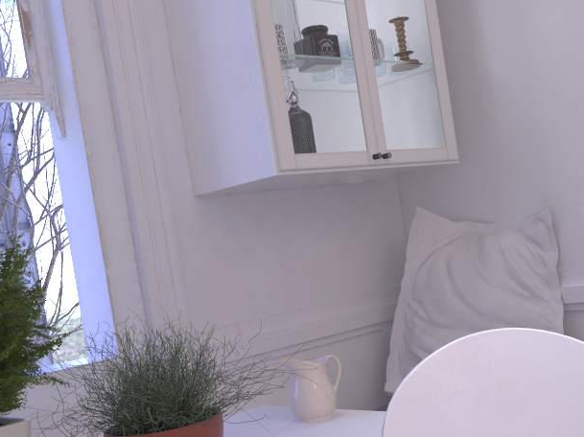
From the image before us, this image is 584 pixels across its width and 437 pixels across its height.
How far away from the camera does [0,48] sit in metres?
2.43

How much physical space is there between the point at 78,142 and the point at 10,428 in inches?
42.9

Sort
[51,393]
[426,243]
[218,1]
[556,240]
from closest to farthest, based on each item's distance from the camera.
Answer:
[51,393]
[218,1]
[556,240]
[426,243]

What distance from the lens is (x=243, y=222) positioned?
107 inches

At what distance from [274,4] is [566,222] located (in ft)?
3.81

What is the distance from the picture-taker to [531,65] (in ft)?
9.10

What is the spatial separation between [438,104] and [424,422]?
1.63m

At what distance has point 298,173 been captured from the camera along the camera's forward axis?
2380mm

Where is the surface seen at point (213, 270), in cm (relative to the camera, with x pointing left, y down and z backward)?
(24, 16, -262)

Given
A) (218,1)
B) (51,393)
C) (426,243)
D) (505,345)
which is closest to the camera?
(505,345)

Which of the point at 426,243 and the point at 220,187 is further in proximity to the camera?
the point at 426,243

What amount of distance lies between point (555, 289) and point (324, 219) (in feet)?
2.67

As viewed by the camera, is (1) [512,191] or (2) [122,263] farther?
(1) [512,191]

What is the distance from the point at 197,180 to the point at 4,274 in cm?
108

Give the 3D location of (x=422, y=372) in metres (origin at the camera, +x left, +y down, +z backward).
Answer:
(-0.22, 0.26, -1.39)

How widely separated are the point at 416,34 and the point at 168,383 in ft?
5.21

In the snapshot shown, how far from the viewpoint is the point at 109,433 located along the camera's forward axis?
1.61m

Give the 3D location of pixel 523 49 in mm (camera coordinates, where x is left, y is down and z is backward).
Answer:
(-758, -555, -2793)

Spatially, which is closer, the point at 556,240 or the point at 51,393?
the point at 51,393

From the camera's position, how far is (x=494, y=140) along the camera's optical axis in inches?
114

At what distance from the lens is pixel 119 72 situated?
249 centimetres

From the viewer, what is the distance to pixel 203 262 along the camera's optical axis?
2.60 meters

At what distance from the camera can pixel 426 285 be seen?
289 cm
